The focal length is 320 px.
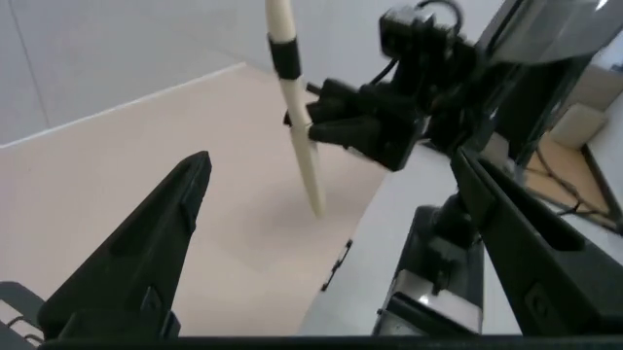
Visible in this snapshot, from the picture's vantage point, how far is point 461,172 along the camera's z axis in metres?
0.124

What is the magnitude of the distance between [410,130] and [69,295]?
262 mm

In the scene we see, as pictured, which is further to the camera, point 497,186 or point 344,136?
point 344,136

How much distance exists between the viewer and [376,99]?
0.287 meters

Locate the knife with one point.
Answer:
[299,136]

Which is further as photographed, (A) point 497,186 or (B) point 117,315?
(A) point 497,186

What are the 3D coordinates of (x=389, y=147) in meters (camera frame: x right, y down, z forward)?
(0.073, -0.031, 0.295)

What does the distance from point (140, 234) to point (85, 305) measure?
2.3 centimetres

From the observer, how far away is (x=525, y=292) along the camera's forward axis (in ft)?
0.293

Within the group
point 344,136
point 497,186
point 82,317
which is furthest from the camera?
point 344,136

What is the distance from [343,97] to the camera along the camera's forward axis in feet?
0.998

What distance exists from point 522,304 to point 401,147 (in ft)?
0.692

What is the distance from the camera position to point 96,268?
0.076m

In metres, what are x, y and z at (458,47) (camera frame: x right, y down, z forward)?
(0.130, -0.117, 0.277)

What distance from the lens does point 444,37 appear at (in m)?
0.269

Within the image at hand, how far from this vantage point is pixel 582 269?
0.076 meters

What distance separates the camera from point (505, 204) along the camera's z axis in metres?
0.099

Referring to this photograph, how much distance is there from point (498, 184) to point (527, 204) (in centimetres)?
1.3
